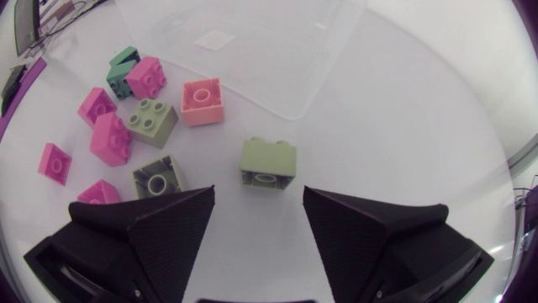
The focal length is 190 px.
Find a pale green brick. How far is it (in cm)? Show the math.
Position in the image: (269, 162)
Endpoints: (240, 160), (296, 167)
Size in pixels = sqrt((296 - 240)^2 + (167 - 160)^2) = 56 px
Real size ≈ 3.1 cm
Distance = focal length * real size / size in pixels = 190 * 3.1 / 56 = 10.5 cm
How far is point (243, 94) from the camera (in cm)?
17.0
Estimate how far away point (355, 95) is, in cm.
18.5
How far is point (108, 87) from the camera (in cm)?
16.8
